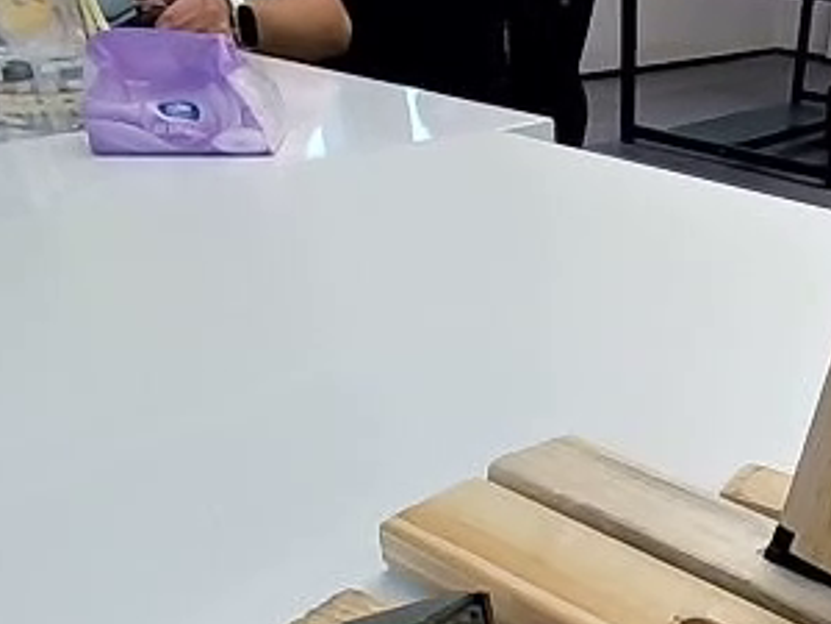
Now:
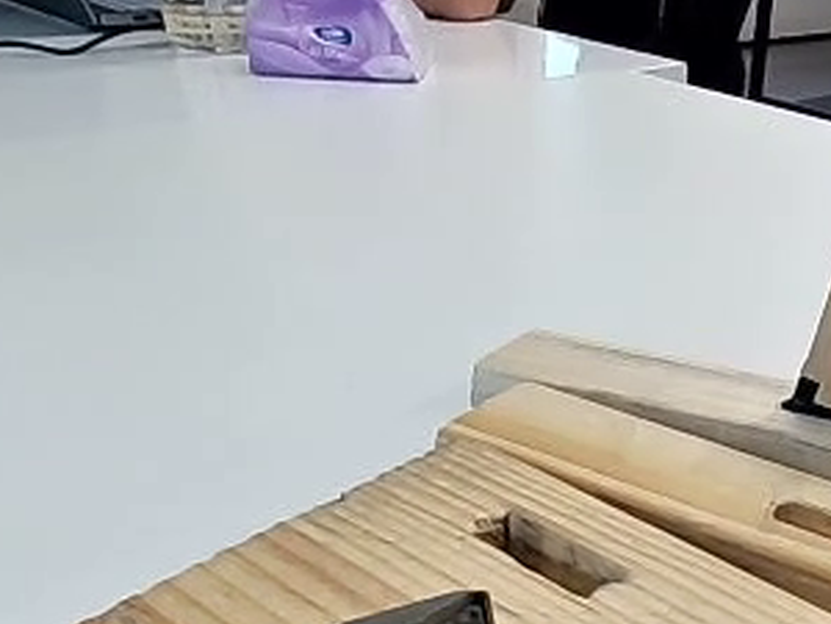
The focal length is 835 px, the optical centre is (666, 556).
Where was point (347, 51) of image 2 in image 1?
[195, 126]
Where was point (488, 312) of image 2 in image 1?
[366, 417]
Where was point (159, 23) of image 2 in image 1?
out of view
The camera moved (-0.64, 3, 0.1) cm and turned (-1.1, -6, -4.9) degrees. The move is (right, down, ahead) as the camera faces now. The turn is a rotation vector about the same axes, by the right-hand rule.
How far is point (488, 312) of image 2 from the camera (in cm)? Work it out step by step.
Same point in image 1: (366, 417)
Lens distortion: small
Corrected for the turn = (366, 417) rotated by (1.1, 6, 4.9) degrees = (474, 384)
Shift in y = 384 - 312 = 72 px
Pixels from centre = 384 - 556 = -172 px
Depth = (focal length · move down - pixels from centre · move ahead) / shift = (835 · 3 - (-172) · 0.1) / 72 = (2505 - (-17.2)) / 72 = 2522.2 / 72 = 35.0 cm
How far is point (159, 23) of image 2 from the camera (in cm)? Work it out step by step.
Same point in image 1: out of view, so can't triangulate
Estimated depth ≈ 72.0 cm
